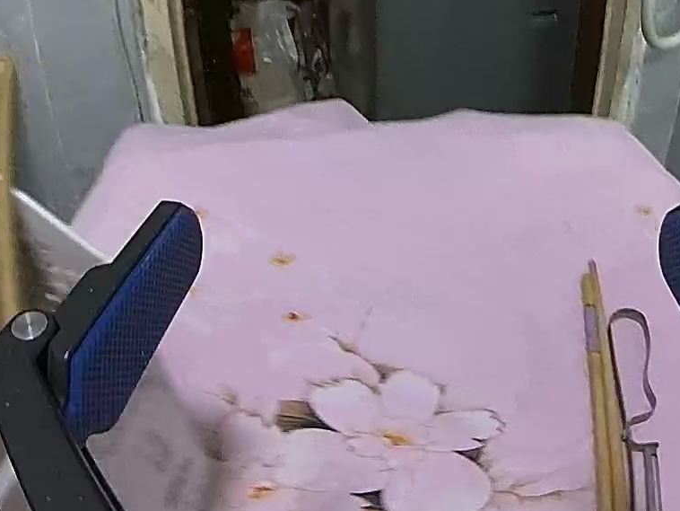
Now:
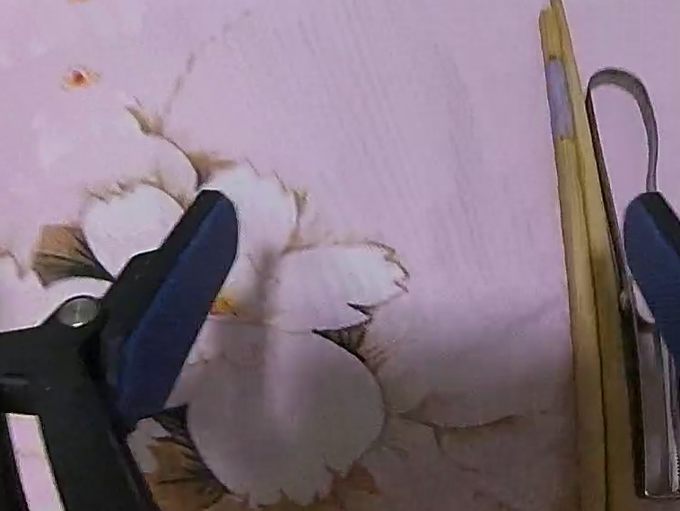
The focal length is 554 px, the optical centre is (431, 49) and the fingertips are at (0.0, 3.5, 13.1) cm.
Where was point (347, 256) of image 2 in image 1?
[470, 416]
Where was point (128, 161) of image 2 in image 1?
[335, 366]
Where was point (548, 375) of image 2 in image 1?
[581, 472]
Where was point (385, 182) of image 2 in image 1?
[490, 378]
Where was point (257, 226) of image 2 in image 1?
[417, 401]
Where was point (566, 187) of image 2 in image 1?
[594, 379]
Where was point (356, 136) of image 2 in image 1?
[472, 355]
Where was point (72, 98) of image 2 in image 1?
[289, 327]
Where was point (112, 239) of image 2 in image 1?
[330, 408]
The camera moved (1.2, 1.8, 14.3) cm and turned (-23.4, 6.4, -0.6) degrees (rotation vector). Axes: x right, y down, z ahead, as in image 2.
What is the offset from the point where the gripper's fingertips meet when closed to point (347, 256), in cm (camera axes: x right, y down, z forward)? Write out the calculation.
Same point in image 1: (470, 416)
Lens distortion: too large to triangulate
Depth ≈ 14.5 cm
Right of the camera ≈ -2.3 cm
Down from the camera ≈ 5.7 cm
From the fingertips = (right, down, depth) - fingertips = (-2.3, 5.7, 14.5) - (0.0, 3.5, 13.1) = (-2.3, 2.2, 1.4) cm
Between the fingers? no
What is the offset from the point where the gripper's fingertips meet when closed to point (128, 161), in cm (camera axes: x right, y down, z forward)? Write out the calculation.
Same point in image 1: (335, 366)
Lens distortion: too large to triangulate
Depth ≈ 15.4 cm
Right of the camera ≈ -9.6 cm
Down from the camera ≈ 3.5 cm
From the fingertips = (right, down, depth) - fingertips = (-9.6, 3.5, 15.4) - (0.0, 3.5, 13.1) = (-9.6, 0.0, 2.3) cm
Between the fingers? no
